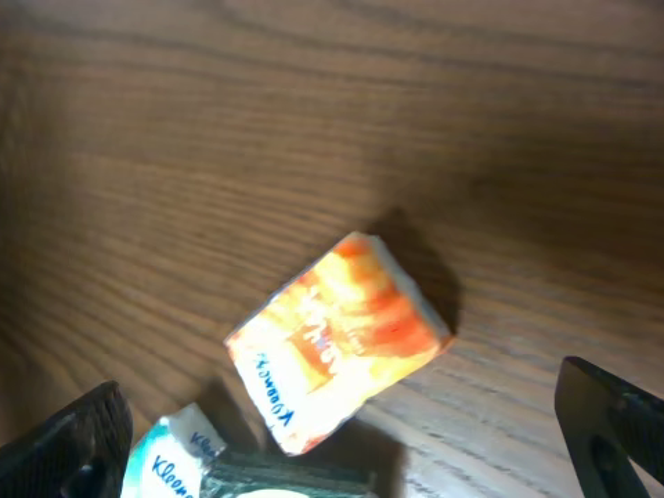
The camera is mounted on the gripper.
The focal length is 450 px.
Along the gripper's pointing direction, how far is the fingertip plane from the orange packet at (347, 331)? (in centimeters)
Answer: around 5.8 cm
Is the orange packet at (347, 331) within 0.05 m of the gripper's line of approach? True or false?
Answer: true
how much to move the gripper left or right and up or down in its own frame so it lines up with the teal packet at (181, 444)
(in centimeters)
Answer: left by 6.2 cm, down by 8.1 cm
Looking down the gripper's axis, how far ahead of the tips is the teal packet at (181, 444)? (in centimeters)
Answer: around 6.3 cm
